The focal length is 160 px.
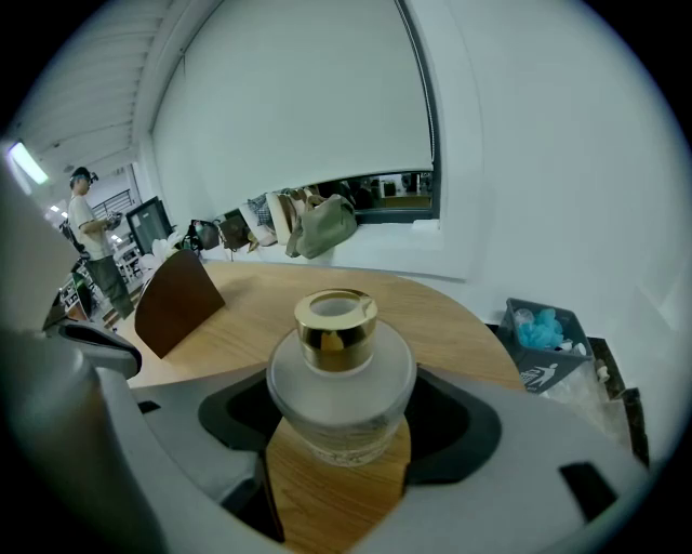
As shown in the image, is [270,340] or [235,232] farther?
[235,232]

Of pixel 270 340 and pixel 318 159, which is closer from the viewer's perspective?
pixel 270 340

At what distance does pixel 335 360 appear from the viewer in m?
0.062

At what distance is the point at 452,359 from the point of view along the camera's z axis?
0.417 ft

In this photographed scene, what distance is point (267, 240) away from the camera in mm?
795

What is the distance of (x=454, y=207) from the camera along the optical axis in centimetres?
37.4

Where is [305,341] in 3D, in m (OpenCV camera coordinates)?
(-0.017, 0.026, 0.064)

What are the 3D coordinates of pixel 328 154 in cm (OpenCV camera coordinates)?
(-7.7, -54.8, 61.4)

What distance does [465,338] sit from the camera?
5.58 inches

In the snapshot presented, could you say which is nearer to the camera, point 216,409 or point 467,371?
point 216,409

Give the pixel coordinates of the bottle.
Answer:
[341,380]

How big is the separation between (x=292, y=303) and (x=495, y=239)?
539 mm

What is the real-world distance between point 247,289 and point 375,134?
68.7 cm

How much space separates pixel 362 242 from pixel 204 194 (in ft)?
5.269

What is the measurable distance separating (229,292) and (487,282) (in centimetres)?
71.6

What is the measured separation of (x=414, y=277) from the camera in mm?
555

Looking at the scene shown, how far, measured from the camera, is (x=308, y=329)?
6.1 cm

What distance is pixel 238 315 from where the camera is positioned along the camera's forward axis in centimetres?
23.5
